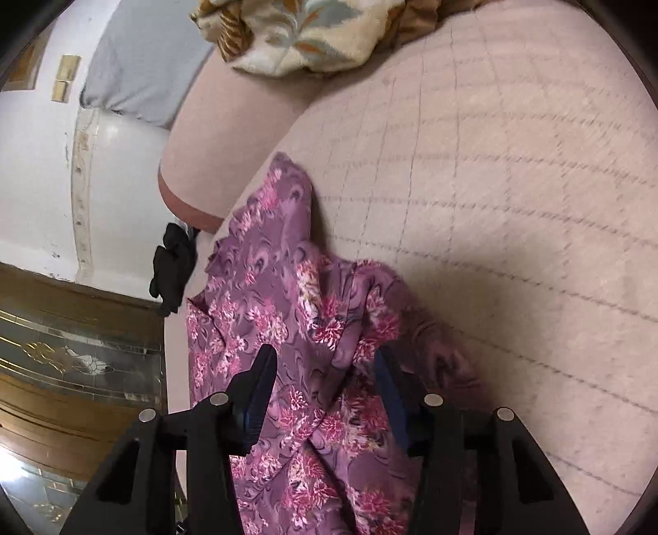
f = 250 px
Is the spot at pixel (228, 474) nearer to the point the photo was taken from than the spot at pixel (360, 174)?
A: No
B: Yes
B: Yes
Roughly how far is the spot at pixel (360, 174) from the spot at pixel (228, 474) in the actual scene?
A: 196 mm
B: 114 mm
A: 196 mm
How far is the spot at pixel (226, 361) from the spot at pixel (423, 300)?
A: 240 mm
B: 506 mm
A: 240 mm
